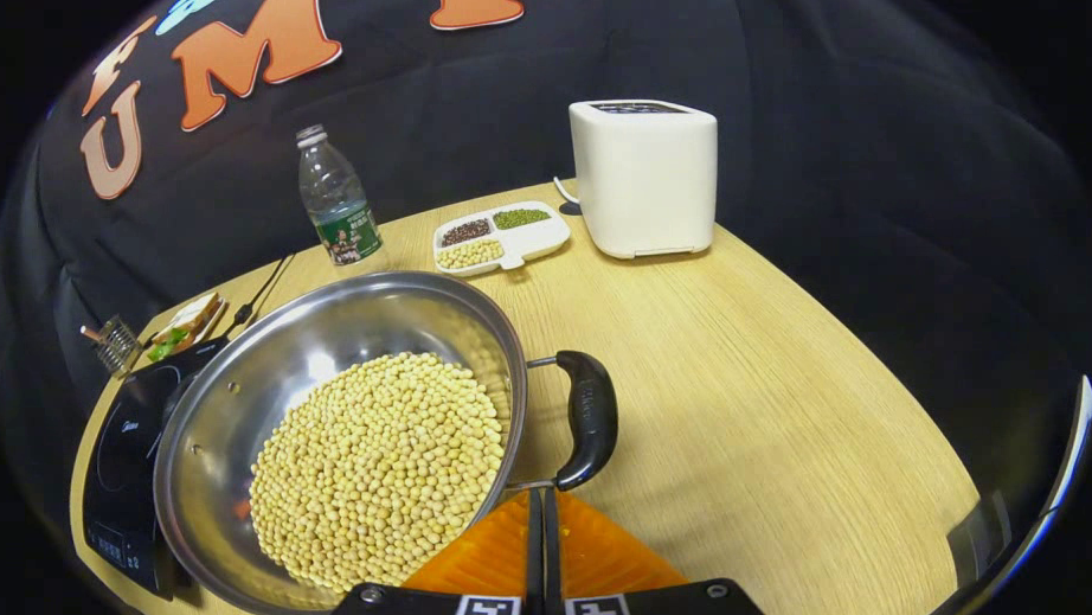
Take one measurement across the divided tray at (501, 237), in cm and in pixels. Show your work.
Physical size ≈ 15.6 cm
Edge pixels: (433, 256), (565, 223)
Apparent size = √((565 - 433)² + (256 - 223)²) = 136 px
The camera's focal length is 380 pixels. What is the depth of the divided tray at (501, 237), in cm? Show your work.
Distance = focal length × physical size / apparent size = 380 × 15.6 / 136 = 43.6 cm
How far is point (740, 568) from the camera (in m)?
0.131
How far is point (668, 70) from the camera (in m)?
0.517
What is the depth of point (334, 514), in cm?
17.6
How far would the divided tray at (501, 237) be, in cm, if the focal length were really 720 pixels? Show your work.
Distance = focal length × physical size / apparent size = 720 × 15.6 / 136 = 82.6 cm
